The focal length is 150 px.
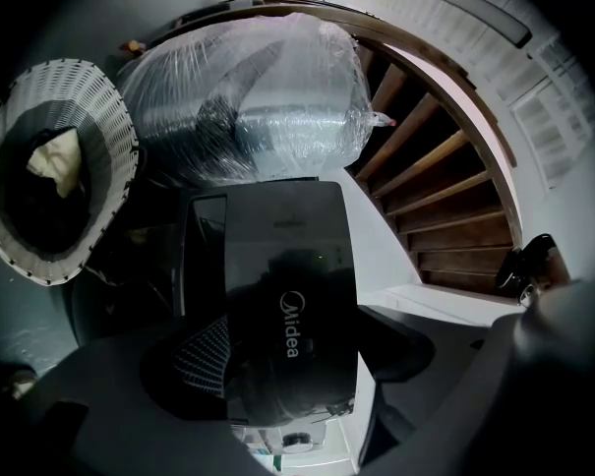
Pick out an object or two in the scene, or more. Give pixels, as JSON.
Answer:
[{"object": "wooden staircase", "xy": [444, 200]}]

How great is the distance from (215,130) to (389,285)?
2.10 metres

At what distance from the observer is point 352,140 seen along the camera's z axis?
40.6 centimetres

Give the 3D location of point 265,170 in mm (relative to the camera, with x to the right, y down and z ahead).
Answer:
(-132, -275, 564)

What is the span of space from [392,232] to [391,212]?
0.960ft

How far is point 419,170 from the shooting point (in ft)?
3.08

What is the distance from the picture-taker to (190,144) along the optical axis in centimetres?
31.7

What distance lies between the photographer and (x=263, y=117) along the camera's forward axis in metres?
0.31

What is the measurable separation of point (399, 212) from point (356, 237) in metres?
0.55

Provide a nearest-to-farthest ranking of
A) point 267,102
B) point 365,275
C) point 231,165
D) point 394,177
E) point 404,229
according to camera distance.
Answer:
point 267,102 → point 231,165 → point 394,177 → point 404,229 → point 365,275

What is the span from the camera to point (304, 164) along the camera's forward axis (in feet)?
1.72

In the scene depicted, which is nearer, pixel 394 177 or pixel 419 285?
pixel 394 177

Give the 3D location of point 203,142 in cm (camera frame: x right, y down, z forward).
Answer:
(-26.1, -26.5, 32.4)

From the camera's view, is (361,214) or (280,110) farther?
(361,214)

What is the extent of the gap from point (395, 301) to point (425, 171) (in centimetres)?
220.1

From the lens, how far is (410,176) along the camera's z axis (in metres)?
1.05

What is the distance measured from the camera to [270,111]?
30.6 centimetres

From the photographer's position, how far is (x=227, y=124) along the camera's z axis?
301mm
